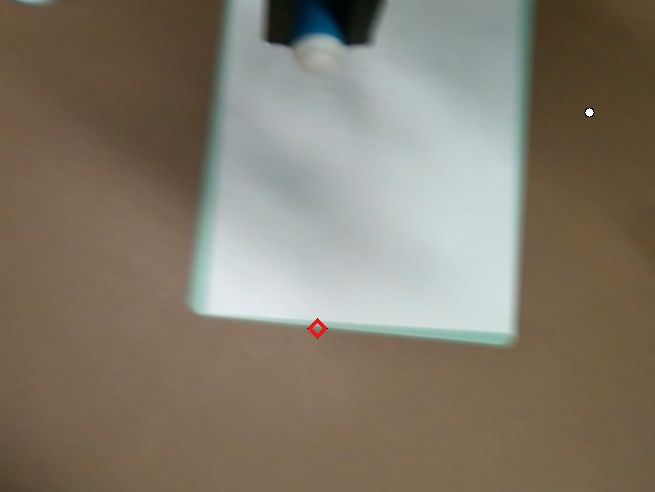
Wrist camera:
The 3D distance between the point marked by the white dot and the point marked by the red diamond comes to 25.3 centimetres.
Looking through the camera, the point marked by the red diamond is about 38.4 centimetres away.
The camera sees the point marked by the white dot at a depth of 42.2 centimetres.
